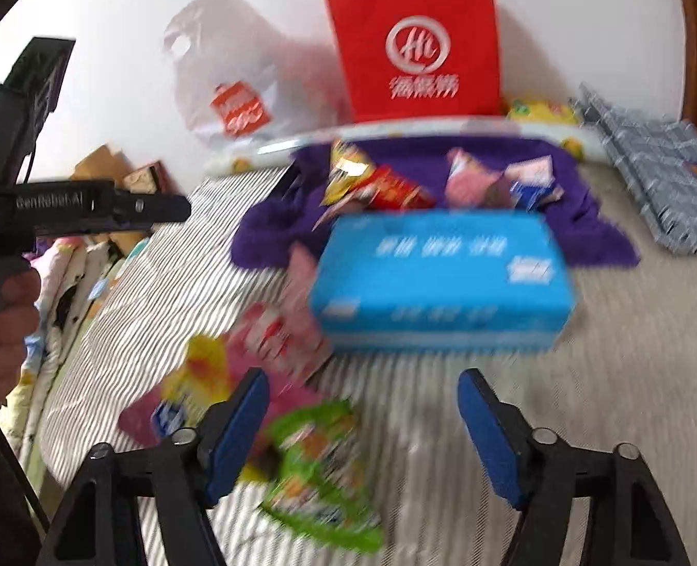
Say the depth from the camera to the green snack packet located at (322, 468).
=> About 12.4 centimeters from the camera.
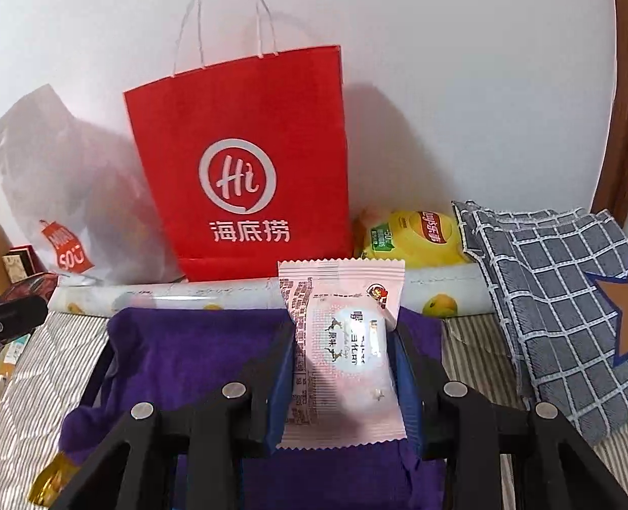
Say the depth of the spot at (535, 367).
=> About 20.4 centimeters from the camera.
